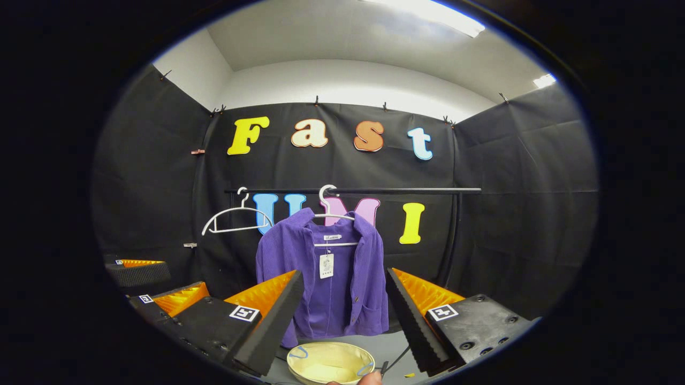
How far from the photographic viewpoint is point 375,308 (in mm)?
510

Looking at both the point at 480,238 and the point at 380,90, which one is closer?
the point at 480,238

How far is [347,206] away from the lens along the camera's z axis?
0.97 m

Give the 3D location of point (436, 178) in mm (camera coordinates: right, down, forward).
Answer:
(645, -141, 1061)

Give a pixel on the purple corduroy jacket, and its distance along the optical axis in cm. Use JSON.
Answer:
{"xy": [326, 272], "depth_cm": 48.3}

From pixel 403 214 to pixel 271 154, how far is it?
35.47 inches

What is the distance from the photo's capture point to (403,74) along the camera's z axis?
46.08 inches

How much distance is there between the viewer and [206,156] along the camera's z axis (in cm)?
83.9

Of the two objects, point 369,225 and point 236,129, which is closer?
point 369,225

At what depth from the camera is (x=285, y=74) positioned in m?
1.03

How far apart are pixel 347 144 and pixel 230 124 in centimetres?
83.7

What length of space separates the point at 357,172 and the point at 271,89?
3.316 feet

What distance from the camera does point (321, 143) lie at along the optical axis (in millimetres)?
983

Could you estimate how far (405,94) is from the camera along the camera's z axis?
113.1 cm

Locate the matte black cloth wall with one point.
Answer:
(514, 160)

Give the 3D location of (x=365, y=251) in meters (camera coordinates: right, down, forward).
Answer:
(0.068, 0.189, 0.498)

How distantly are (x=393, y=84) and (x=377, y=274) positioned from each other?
1559 mm

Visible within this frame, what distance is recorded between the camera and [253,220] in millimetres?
907
